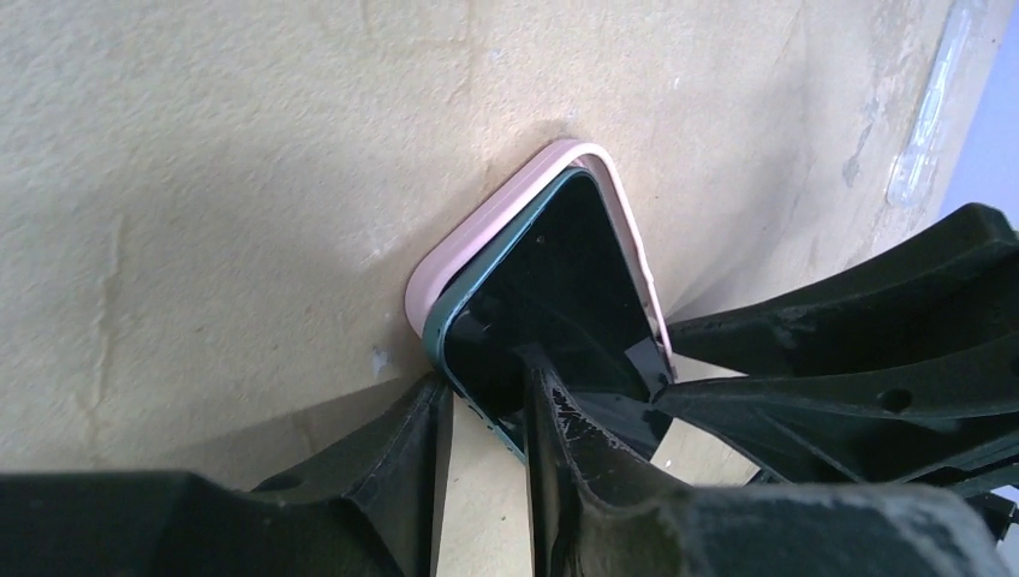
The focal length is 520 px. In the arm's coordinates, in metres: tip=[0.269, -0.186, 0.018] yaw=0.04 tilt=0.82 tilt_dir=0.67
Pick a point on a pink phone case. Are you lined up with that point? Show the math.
Pink phone case: pixel (481, 235)
Going straight down, the gripper lands at: (489, 380)
Gap right in the picture ≈ 0.001 m
Gap up in the picture ≈ 0.042 m
Picture right, in the arm's axes = (cos(yaw), sin(yaw)) = (cos(0.04), sin(0.04)) = (0.999, 0.040)
Picture up, in the arm's axes = (-sin(yaw), cos(yaw)) = (-0.040, 0.999)
Move = gap right × picture right + gap up × picture up = 0.001 × (0.999, 0.040) + 0.042 × (-0.040, 0.999) = (-0.001, 0.042) m
New position = tip + move = (0.269, -0.186) + (-0.001, 0.042) = (0.268, -0.144) m
Distance to move = √((-0.001)² + 0.042²) = 0.042 m
Lined up (within 0.02 m)? 0.042 ≥ 0.02, so no
